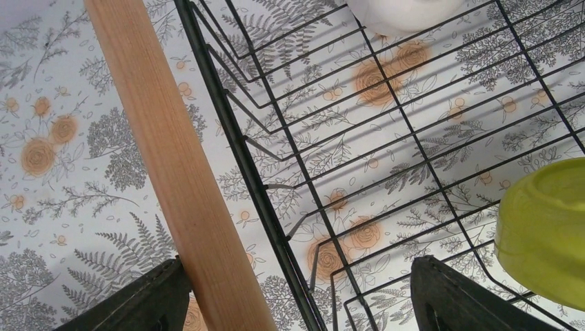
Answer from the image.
1. Find the left/right offset of the rack at (330,117) relative to the tips of the gripper. Measure in mm. Number only. Count right as positive.
+30
2. Straight-line distance, gripper fingertips to the wooden handle at (218,268) in mm? Number only.
27
3. Is the yellow-green bowl at (541,216) positioned less than 300 mm from the arm's fingertips?
yes
4. How far does the arm still need to advance before the fingertips are even with the rack at (330,117) in mm? Number only.
209
